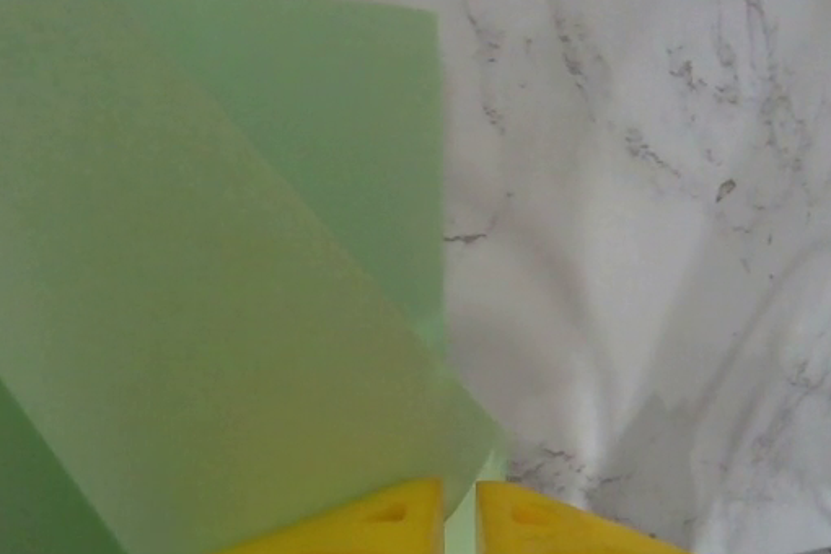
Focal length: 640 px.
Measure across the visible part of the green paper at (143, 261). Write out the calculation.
Physical span: about 3.3 cm
Edges: (3, 378), (264, 162)
Span in pixels = sqrt((264 - 3)^2 + (378 - 162)^2) = 339 px
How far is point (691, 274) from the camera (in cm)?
18.4
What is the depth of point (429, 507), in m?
0.081
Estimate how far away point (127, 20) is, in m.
0.060
